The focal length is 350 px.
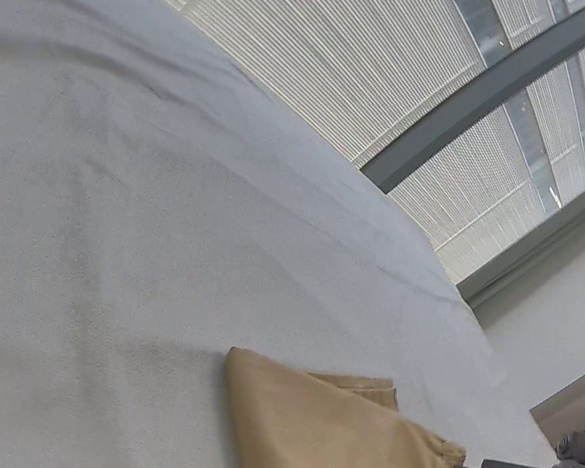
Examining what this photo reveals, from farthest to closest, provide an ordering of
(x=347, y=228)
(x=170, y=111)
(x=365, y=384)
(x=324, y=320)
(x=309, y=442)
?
1. (x=347, y=228)
2. (x=170, y=111)
3. (x=324, y=320)
4. (x=365, y=384)
5. (x=309, y=442)

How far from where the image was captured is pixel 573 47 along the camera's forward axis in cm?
105.5

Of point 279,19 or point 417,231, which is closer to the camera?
point 279,19

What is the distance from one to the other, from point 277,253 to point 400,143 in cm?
118.9

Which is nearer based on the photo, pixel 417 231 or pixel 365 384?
pixel 365 384

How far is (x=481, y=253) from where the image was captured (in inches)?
74.25

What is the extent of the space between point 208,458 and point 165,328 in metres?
0.093

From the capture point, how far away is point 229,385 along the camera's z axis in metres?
0.231

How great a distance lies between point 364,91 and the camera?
1.314m

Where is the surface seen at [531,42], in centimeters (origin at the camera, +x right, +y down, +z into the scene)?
(91.0, -88.1, 117.8)

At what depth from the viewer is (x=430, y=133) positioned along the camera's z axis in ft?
4.433

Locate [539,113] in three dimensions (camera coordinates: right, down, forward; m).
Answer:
(1.119, -0.655, 1.378)

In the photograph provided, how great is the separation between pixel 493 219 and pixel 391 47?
115.1cm

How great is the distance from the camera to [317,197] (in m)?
0.694

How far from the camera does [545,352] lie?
1487mm

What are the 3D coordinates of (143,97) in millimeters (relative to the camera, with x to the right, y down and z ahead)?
(-193, -172, 446)

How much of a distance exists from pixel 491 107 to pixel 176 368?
57.41 inches

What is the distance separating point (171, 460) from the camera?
0.569ft

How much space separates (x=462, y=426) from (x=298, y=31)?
122.0cm

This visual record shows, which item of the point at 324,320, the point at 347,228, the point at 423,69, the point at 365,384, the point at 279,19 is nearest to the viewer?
the point at 365,384

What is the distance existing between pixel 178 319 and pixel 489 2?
1.517 m

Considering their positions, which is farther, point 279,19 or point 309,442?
point 279,19

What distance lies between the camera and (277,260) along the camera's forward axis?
41.6 centimetres
